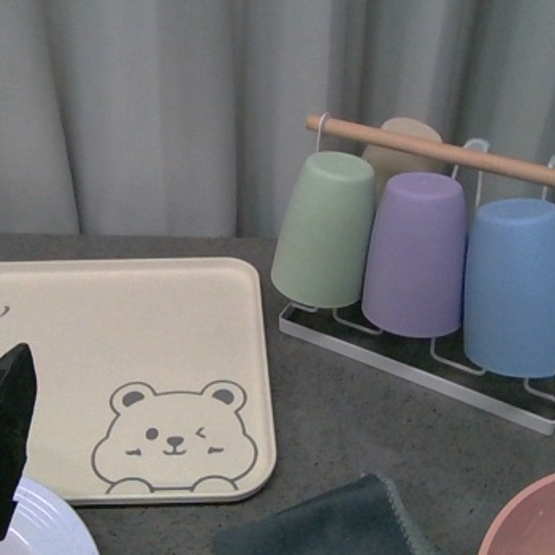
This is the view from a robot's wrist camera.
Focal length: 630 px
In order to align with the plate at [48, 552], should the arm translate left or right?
With the gripper as reference, the plate at [48, 552] sits to the left.
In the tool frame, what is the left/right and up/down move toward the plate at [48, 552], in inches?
In the gripper's own frame, pointing the fingers straight at the plate at [48, 552] calls for a shift of 4.4 inches to the left and 10.8 inches down.
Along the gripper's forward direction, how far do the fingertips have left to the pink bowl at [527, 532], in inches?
The remaining forward travel before the fingers are even with the pink bowl at [527, 532] is 4.7 inches.
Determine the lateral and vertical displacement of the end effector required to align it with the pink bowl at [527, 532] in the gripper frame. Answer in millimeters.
The in-plane displacement from the gripper axis to the pink bowl at [527, 532] amounts to 141 millimeters to the right and 226 millimeters down.
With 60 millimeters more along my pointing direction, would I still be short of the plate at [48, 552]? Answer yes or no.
yes
